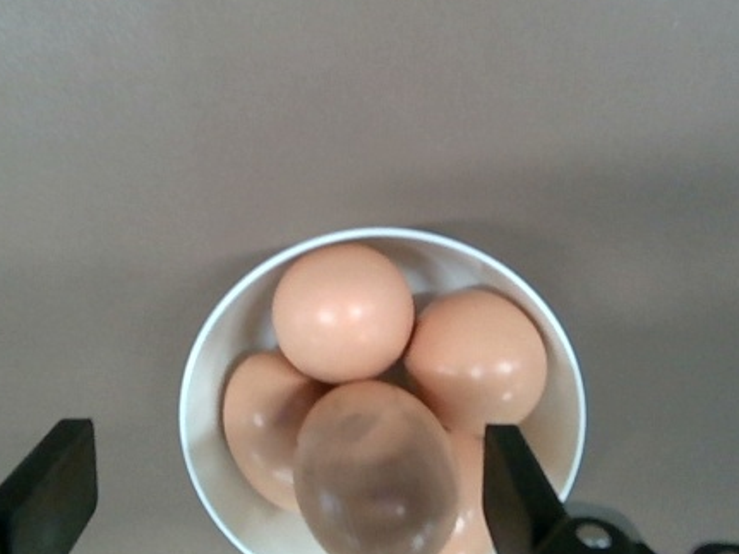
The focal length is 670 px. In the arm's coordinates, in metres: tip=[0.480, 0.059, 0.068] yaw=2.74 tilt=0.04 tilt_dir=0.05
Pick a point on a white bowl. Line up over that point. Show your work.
White bowl: at (204, 373)
Where the gripper would land: (299, 410)
Error right in the image: about -0.030 m
Error up in the image: about 0.000 m
Image right, in the arm's axes = (cos(yaw), sin(yaw)) = (cos(2.74), sin(2.74)) = (-0.920, 0.391)
Image up, in the arm's axes = (-sin(yaw), cos(yaw)) = (-0.391, -0.920)
Move = error right * image right + error up * image up = -0.030 * (-0.920, 0.391) + 0.000 * (-0.391, -0.920) = (0.028, -0.012) m
New position = tip + move = (0.480, 0.059) + (0.028, -0.012) = (0.508, 0.047) m
Length of the move = sqrt(0.028^2 + (-0.012)^2) = 0.030 m
Lined up before moving (within 0.02 m)? 0.030 >= 0.02, so no
